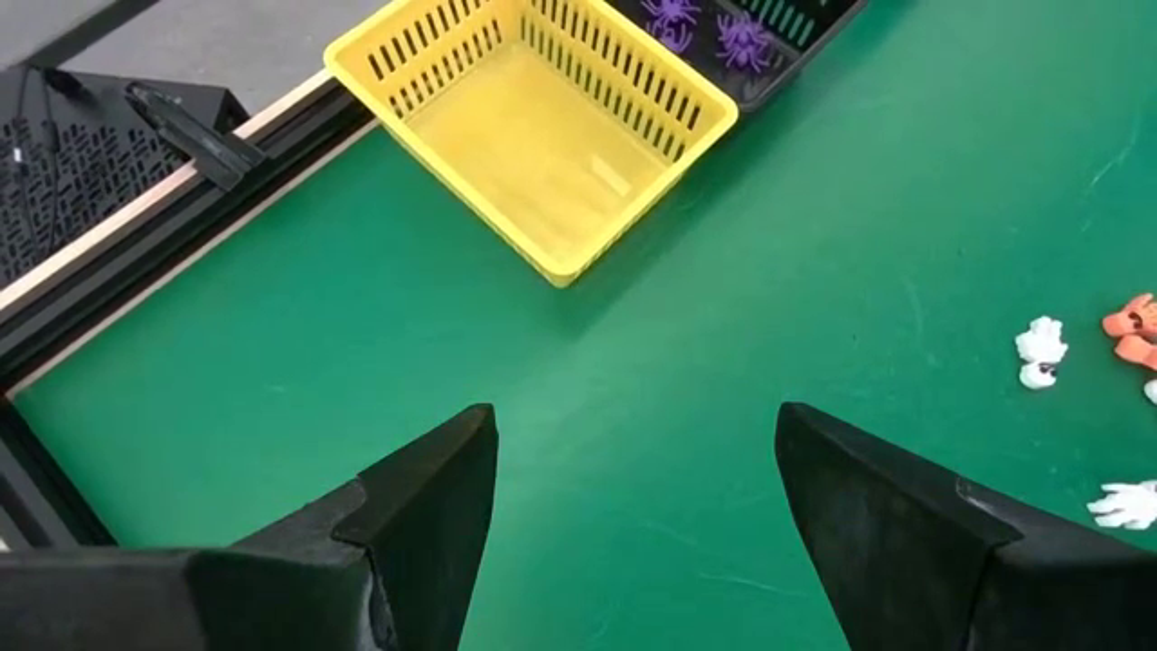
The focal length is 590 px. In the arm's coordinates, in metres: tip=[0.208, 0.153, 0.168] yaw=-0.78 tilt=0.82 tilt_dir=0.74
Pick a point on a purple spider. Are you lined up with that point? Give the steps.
Purple spider: at (745, 38)
Spot straight below the gripper: (589, 542)
Gap right in the picture: about 0.085 m
Gap up in the picture: about 0.261 m
Picture right, in the arm's axes = (cos(yaw), sin(yaw)) = (cos(-0.78), sin(-0.78)) = (0.711, -0.703)
Picture up, in the arm's axes = (-sin(yaw), cos(yaw)) = (0.703, 0.711)
Move = gap right * picture right + gap up * picture up = 0.085 * (0.711, -0.703) + 0.261 * (0.703, 0.711) = (0.244, 0.126) m
Target = tip + move = (0.208, 0.153) + (0.244, 0.126) = (0.452, 0.279) m
Length of the move = sqrt(0.244^2 + 0.126^2) = 0.275 m
Lined up (within 0.02 m)? 0.275 >= 0.02, so no
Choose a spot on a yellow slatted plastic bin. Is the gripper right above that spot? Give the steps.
Yellow slatted plastic bin: at (539, 102)
Spot straight below the gripper: (589, 542)
Gap right in the picture: about -0.029 m
Gap up in the picture: about 0.214 m
Picture right, in the arm's axes = (cos(yaw), sin(yaw)) = (cos(-0.78), sin(-0.78)) = (0.711, -0.703)
Picture up, in the arm's axes = (-sin(yaw), cos(yaw)) = (0.703, 0.711)
Move = gap right * picture right + gap up * picture up = -0.029 * (0.711, -0.703) + 0.214 * (0.703, 0.711) = (0.130, 0.173) m
Target = tip + move = (0.208, 0.153) + (0.130, 0.173) = (0.338, 0.326) m
Length of the move = sqrt(0.130^2 + 0.173^2) = 0.216 m
Lined up (within 0.02 m)? 0.216 >= 0.02, so no
